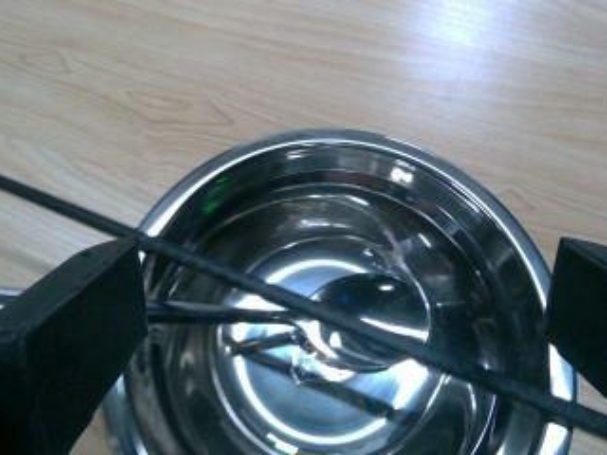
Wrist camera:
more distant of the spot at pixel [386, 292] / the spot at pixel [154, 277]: The spot at pixel [386, 292].
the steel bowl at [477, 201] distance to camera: 14.1 cm.
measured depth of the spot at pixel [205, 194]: 14.0 cm.
